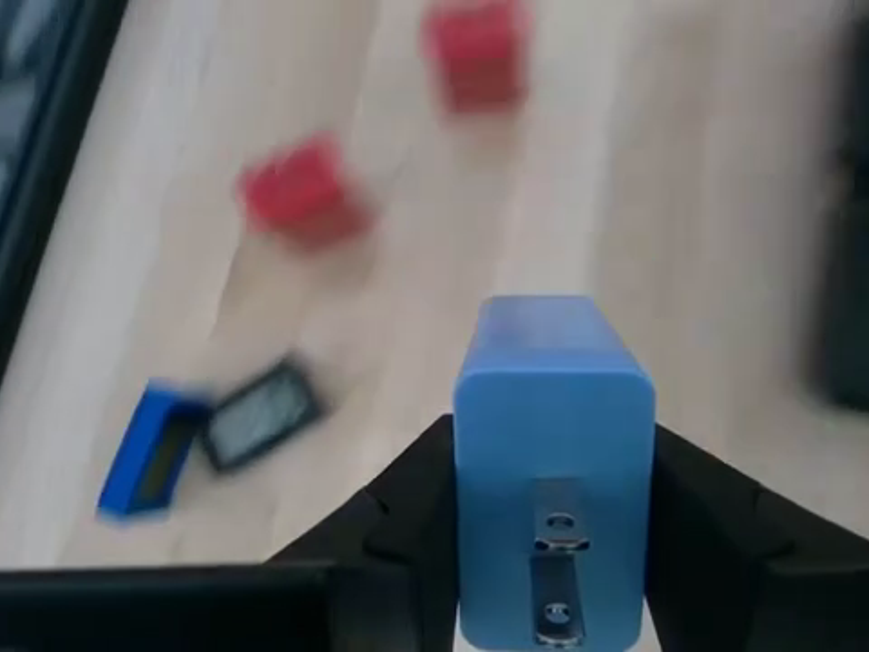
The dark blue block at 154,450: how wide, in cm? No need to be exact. 3
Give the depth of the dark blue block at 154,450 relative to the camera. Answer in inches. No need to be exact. 11
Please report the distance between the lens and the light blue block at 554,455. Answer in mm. 81
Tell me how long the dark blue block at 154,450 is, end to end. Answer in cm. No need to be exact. 6
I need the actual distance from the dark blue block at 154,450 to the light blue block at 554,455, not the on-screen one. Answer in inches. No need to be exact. 10
